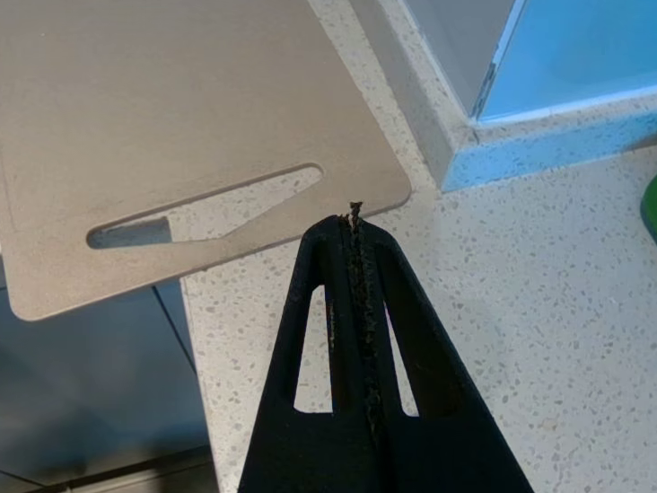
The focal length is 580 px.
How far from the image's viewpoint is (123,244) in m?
0.346

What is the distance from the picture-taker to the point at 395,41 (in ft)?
1.247

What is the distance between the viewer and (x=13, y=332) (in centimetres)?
45.1

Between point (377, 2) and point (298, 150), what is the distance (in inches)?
4.61

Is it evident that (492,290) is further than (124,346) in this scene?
No

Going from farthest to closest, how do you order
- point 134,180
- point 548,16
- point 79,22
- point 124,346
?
point 124,346 > point 79,22 > point 134,180 > point 548,16

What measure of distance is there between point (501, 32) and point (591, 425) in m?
0.207

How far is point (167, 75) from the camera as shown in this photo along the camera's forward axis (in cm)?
40.6

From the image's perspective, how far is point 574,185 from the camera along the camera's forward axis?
0.382 m

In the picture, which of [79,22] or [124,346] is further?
[124,346]

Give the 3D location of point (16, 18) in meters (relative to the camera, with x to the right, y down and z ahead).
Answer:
(-0.239, -0.175, 0.427)

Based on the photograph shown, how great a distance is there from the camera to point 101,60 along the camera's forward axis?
1.345 feet

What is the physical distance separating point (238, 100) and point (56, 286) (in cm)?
17.3

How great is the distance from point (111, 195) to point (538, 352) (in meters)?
0.271

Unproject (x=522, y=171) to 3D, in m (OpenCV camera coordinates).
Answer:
(0.125, -0.048, 0.380)

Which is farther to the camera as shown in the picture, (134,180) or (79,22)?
(79,22)

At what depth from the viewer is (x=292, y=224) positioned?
1.153 ft

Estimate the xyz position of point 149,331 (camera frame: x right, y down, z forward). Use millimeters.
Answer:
(-166, 79, 524)

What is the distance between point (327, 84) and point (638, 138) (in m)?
0.209

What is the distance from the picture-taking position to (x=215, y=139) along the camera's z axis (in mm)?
381

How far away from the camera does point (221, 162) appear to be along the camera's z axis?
37.2 cm

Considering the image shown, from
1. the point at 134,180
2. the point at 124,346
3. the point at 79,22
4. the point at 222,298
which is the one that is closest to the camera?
the point at 222,298

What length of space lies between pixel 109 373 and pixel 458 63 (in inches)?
18.47
